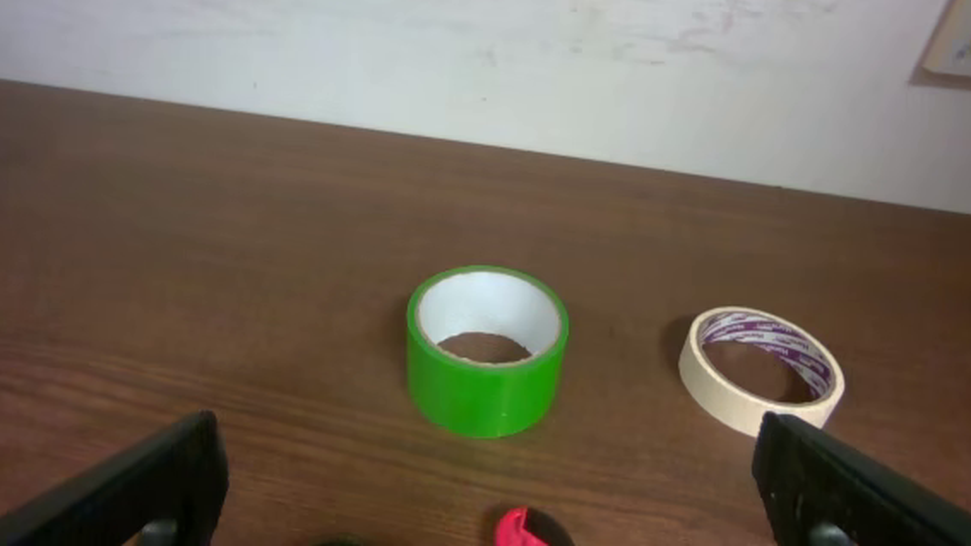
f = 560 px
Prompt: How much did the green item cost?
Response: I can't tell its price from the photo.

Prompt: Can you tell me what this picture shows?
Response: A green roll of tape and a cream one sit on a brown wooden surface by a pale wall, with black gripper fingers at the lower corners and a partly visible red and black object at the bottom edge.

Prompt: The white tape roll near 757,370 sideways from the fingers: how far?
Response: That's 169 millimetres right.

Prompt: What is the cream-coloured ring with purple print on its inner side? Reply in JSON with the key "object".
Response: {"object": "roll of masking tape"}

